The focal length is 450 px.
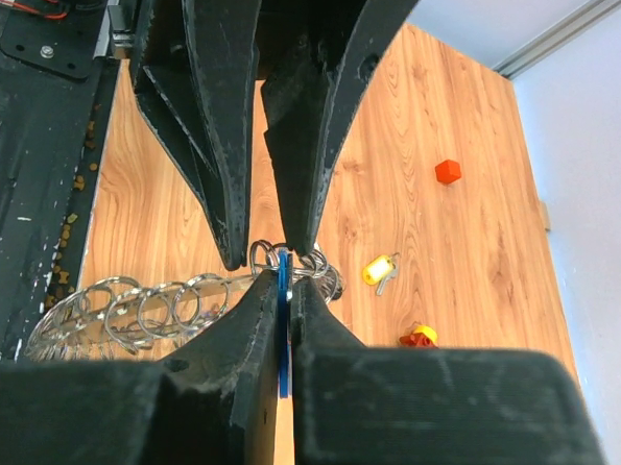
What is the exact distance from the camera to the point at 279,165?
0.186 metres

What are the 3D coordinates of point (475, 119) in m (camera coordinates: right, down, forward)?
(0.280, -0.193, 0.761)

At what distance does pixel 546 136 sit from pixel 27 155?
818 mm

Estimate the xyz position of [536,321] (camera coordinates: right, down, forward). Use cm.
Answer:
(33.8, 13.3, 67.0)

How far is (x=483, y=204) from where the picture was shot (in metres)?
0.691

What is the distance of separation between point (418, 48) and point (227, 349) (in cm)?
75.4

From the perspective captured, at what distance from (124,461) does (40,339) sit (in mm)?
352

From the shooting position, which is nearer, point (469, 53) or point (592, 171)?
point (592, 171)

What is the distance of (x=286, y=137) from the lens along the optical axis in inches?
6.92

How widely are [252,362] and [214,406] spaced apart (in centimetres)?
3.0

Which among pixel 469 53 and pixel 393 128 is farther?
pixel 469 53

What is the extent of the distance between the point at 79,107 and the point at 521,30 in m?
0.796

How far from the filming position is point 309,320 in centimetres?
9.9

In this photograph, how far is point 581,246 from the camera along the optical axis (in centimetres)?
73.0

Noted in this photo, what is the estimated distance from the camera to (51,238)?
35.0cm

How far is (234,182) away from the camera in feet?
0.490

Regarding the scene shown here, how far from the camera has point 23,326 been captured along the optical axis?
0.321 metres

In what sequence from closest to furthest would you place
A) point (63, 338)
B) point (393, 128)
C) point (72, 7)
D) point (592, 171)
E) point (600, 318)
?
1. point (63, 338)
2. point (72, 7)
3. point (393, 128)
4. point (600, 318)
5. point (592, 171)

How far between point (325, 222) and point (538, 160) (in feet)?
1.732

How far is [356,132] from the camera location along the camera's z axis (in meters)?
0.584

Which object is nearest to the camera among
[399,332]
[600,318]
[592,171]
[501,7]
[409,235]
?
[399,332]

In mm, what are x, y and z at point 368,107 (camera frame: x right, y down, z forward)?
(80, -172, 615)

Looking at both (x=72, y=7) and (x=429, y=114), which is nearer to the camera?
(x=72, y=7)
